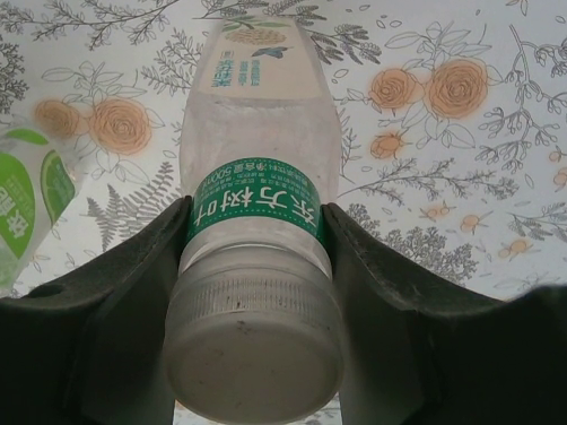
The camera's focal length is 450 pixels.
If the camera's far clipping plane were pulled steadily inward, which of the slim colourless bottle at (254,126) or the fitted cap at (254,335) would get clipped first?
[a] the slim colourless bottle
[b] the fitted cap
a

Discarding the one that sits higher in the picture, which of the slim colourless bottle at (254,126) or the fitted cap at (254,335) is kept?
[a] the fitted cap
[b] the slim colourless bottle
a

